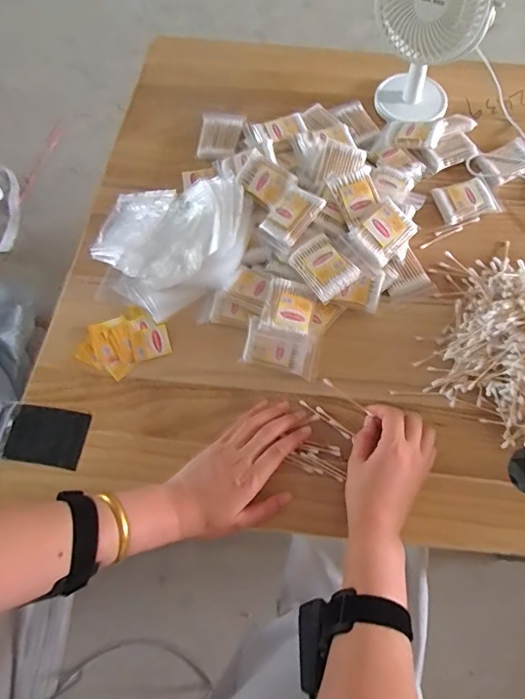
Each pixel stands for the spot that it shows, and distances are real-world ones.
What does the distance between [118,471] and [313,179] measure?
16.78 inches

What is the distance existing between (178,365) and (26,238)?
0.950 m

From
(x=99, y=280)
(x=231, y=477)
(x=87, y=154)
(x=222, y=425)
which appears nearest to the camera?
(x=231, y=477)

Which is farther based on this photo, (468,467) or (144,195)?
(144,195)

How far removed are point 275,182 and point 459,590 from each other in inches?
32.22

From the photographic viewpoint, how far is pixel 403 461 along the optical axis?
0.441m

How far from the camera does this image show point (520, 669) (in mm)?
807

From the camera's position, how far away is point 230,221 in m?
0.586

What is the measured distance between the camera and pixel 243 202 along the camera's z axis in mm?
597

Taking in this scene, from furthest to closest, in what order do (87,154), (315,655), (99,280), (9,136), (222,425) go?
1. (9,136)
2. (87,154)
3. (99,280)
4. (222,425)
5. (315,655)

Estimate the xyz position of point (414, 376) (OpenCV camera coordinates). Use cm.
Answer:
(18.1, 3.2, 53.0)

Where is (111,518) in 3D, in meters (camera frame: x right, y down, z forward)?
(-0.130, 0.148, 0.436)

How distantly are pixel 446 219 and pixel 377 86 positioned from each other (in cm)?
26.0

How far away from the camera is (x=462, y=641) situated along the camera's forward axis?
850 millimetres

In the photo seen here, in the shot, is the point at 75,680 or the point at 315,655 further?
the point at 75,680

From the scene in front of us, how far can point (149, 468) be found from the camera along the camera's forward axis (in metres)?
0.529

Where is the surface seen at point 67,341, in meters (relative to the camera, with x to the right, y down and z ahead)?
(-0.232, -0.012, 0.597)

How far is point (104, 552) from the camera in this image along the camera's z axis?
1.391 feet

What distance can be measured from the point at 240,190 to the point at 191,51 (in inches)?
13.64

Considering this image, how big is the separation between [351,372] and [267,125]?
37.9 centimetres

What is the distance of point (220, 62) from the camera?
744mm

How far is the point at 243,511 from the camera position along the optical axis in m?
0.472

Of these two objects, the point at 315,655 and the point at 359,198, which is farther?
the point at 359,198
